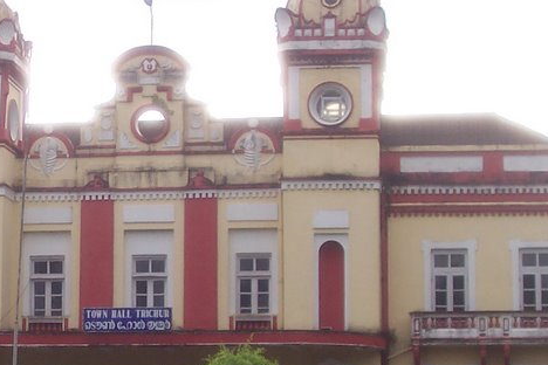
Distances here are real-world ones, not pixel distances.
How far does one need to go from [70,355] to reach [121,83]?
22.3 feet

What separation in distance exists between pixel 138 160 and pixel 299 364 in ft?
20.7

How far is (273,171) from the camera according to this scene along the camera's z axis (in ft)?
133

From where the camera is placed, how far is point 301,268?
3937 centimetres

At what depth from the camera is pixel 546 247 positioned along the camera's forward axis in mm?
40514

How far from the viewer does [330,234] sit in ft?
129

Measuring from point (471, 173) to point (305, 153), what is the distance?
160 inches

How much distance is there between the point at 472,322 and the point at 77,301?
9.35 metres

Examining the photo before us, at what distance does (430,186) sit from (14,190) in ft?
32.9

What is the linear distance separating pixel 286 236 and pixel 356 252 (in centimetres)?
167

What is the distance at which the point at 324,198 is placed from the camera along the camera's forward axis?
130 ft

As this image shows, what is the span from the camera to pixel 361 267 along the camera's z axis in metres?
39.4

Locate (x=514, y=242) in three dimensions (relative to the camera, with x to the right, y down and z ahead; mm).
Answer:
(5706, 1441, 40530)

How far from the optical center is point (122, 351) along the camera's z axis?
129ft

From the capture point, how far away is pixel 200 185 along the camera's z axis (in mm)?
40410

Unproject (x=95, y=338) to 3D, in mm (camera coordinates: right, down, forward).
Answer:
(-4109, 3601, 38604)

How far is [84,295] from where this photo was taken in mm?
40301

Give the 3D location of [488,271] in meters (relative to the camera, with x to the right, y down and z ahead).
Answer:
(5.10, 2.14, 40.52)
